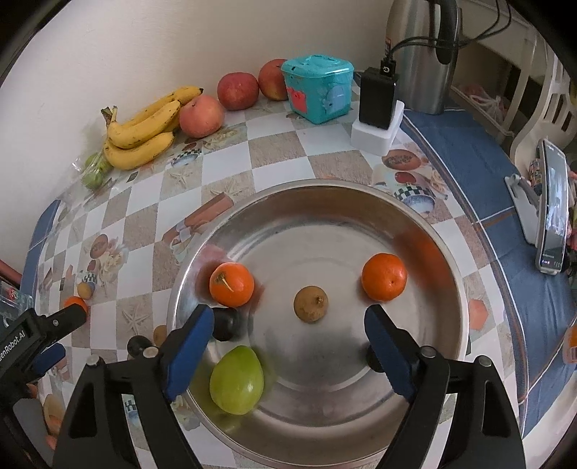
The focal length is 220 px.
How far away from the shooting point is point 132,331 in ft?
0.613

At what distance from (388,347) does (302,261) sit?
120 millimetres

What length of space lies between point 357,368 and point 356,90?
41.7cm

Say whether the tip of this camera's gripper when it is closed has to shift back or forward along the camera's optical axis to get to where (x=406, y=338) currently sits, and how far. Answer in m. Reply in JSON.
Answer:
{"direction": "back", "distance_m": 0.050}

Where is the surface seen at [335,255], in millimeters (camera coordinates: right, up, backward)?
(42, -6, -190)

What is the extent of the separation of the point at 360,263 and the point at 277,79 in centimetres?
31.0

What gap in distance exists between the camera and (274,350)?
0.541 ft

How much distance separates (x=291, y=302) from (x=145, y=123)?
351 millimetres

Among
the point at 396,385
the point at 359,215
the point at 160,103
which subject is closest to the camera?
the point at 396,385

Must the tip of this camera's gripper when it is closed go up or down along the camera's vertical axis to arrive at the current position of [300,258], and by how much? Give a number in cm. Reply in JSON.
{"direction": "up", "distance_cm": 2.7}

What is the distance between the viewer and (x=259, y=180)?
239 mm

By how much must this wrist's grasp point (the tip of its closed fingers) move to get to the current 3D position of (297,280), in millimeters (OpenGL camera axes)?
(8, 9, -57)

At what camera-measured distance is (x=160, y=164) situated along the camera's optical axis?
29.3 centimetres

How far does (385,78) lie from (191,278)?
267mm

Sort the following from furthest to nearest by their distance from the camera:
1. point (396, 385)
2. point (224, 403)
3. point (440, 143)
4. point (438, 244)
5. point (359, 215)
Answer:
point (440, 143) > point (359, 215) > point (438, 244) > point (224, 403) > point (396, 385)

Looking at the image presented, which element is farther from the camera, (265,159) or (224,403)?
(265,159)

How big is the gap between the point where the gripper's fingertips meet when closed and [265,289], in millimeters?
61

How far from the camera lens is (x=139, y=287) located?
0.683 ft

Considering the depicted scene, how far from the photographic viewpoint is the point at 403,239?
17.1cm

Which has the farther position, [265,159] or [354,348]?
[265,159]

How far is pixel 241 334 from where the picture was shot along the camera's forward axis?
17.3 cm

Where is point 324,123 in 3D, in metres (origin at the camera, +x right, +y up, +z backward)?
(0.052, 0.176, -0.273)

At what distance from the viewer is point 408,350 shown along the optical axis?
7.1cm

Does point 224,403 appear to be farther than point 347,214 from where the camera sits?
No

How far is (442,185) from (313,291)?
0.197 m

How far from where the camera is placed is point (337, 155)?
9.51 inches

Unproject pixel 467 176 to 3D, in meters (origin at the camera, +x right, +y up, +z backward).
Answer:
(0.234, 0.093, -0.205)
